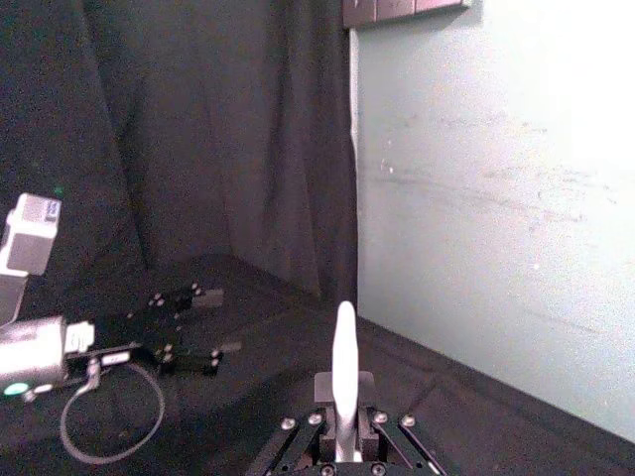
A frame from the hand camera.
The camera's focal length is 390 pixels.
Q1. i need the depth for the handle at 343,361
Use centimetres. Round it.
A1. 15

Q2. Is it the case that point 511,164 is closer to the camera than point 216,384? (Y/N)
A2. N

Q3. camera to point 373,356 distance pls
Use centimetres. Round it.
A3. 52

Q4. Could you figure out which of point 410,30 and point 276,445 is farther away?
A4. point 410,30

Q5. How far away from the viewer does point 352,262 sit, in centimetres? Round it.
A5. 96

